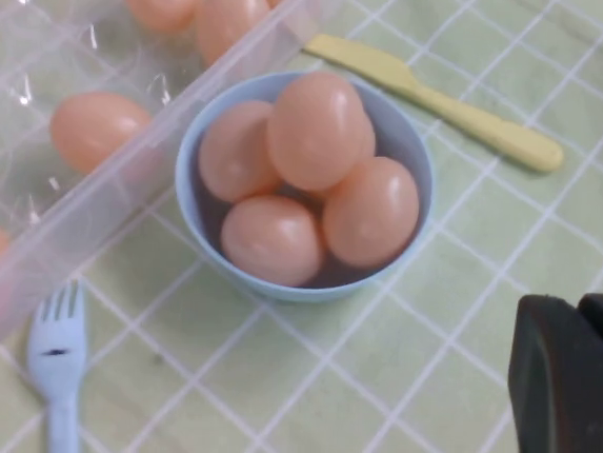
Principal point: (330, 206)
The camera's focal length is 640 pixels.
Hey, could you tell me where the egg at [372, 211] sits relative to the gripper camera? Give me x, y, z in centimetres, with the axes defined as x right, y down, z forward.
(1.8, 0.2, 28.0)

